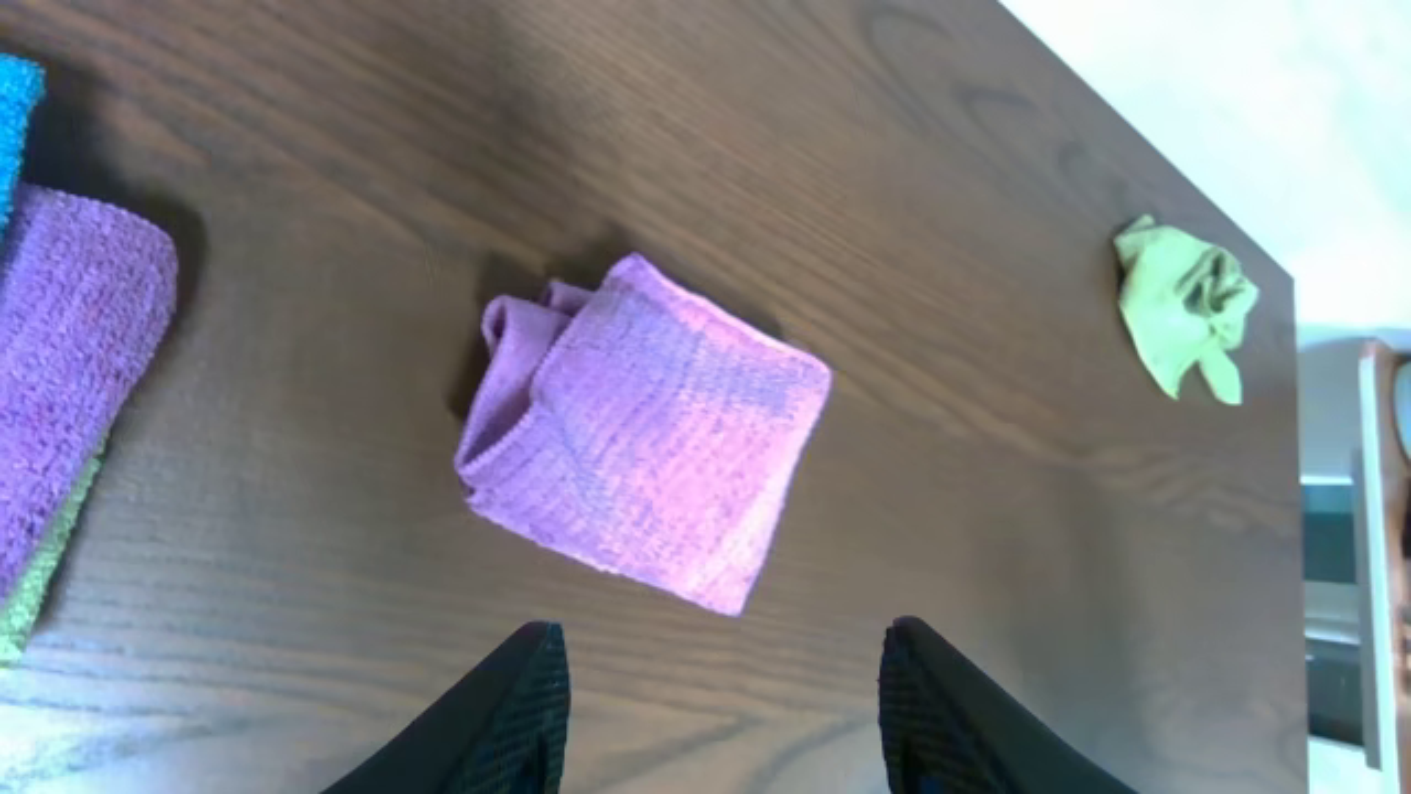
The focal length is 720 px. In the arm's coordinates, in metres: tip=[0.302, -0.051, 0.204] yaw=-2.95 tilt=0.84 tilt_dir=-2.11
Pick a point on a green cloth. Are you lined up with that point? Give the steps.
Green cloth: pixel (27, 596)
Spot straight below the gripper: (364, 546)
Error right in the picture ~ -0.089 m
Error up in the picture ~ -0.009 m
Picture right, in the arm's axes = (cos(yaw), sin(yaw)) = (cos(-2.95), sin(-2.95)) = (-0.982, -0.190)
Picture up, in the arm's axes = (-sin(yaw), cos(yaw)) = (0.190, -0.982)
Move = error right * picture right + error up * picture up = -0.089 * (-0.982, -0.190) + (-0.009) * (0.190, -0.982) = (0.086, 0.026) m
Goal = tip + move = (0.302, -0.051) + (0.086, 0.026) = (0.388, -0.025) m
Length of the move = sqrt(0.086**2 + 0.026**2) = 0.090 m
Lined up (within 0.02 m)? 0.090 >= 0.02, so no
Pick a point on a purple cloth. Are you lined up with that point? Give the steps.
Purple cloth: pixel (91, 256)
Spot straight below the gripper: (364, 546)
Error right in the picture ~ -0.083 m
Error up in the picture ~ 0.083 m
Picture right, in the arm's axes = (cos(yaw), sin(yaw)) = (cos(-2.95), sin(-2.95)) = (-0.982, -0.190)
Picture up, in the arm's axes = (-sin(yaw), cos(yaw)) = (0.190, -0.982)
Move = error right * picture right + error up * picture up = -0.083 * (-0.982, -0.190) + 0.083 * (0.190, -0.982) = (0.097, -0.066) m
Goal = tip + move = (0.302, -0.051) + (0.097, -0.066) = (0.399, -0.117) m
Length of the move = sqrt(0.097**2 + (-0.066)**2) = 0.117 m
Lined up (within 0.02 m)? 0.117 >= 0.02, so no
